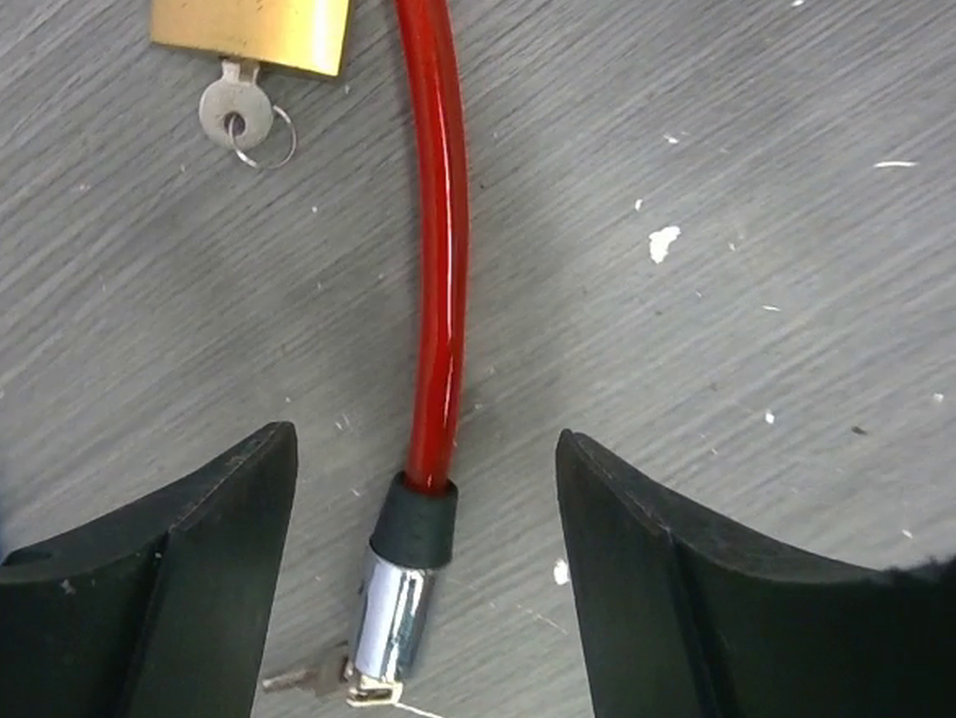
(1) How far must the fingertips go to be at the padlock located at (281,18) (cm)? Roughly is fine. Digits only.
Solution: 10
